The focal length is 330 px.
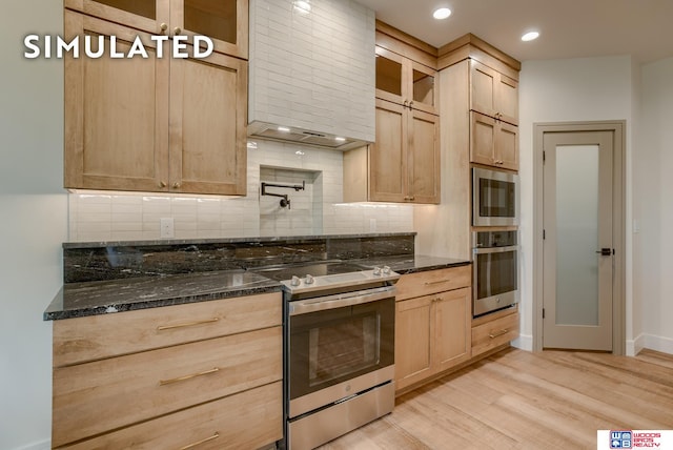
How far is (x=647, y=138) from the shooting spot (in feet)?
10.8

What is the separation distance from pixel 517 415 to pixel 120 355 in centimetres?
228

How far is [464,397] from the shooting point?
2.34 meters

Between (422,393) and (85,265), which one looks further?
(422,393)

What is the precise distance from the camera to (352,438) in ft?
6.26

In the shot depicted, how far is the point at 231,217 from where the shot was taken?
2252 mm

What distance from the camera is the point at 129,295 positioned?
4.78ft

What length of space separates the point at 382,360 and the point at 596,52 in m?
3.37

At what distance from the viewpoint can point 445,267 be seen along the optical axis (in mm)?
2545

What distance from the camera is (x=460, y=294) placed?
2670mm

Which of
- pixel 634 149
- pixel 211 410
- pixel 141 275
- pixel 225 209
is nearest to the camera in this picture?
pixel 211 410

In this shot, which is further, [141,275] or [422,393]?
[422,393]

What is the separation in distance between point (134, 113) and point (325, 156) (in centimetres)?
139

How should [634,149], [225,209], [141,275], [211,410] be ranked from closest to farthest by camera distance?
[211,410] < [141,275] < [225,209] < [634,149]

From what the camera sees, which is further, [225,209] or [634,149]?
[634,149]

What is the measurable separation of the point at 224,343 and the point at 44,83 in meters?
1.60

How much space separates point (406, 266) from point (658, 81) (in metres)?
3.26

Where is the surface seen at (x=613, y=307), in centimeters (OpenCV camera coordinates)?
(260, 78, 311)

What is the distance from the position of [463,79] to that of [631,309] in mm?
2676

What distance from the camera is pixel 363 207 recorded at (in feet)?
9.68

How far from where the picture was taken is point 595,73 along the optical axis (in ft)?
10.3

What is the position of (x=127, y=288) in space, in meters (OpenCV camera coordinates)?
(-1.02, 0.31, 1.61)

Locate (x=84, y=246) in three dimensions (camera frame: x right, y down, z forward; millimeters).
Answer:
(-1320, 113, 1733)
